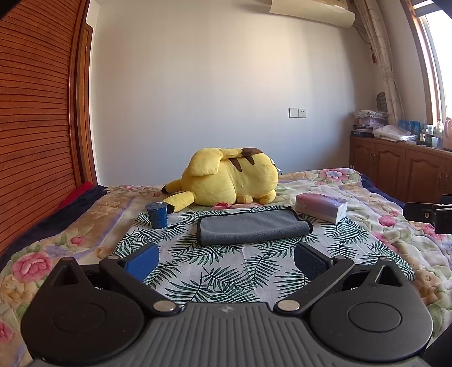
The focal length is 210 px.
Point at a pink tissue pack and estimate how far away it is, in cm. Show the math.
Position in the image: (330, 209)
Endpoints: (318, 218), (323, 194)
Size in the image = sqrt((323 - 318)**2 + (218 - 194)**2) = 25 px
True size ~ 7.3 cm
Depth = focal length * true size / size in the image = 210 * 7.3 / 25 = 61.3 cm
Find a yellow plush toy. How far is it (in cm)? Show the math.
Position in the image: (217, 175)
Endpoints: (216, 148), (221, 202)
Size in the image = sqrt((221 - 216)**2 + (202 - 148)**2) = 54 px
True size ~ 21.2 cm
Depth = focal length * true size / size in the image = 210 * 21.2 / 54 = 82.4 cm
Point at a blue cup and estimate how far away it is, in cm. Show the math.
Position in the image: (156, 209)
Endpoints: (148, 215), (167, 215)
Size in the image = 167 - 148 = 19 px
True size ~ 5.5 cm
Depth = focal length * true size / size in the image = 210 * 5.5 / 19 = 60.8 cm
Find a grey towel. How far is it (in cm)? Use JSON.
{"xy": [280, 223], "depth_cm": 55.9}
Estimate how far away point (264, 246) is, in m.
0.477
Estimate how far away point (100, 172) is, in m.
1.765
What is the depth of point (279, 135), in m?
1.773
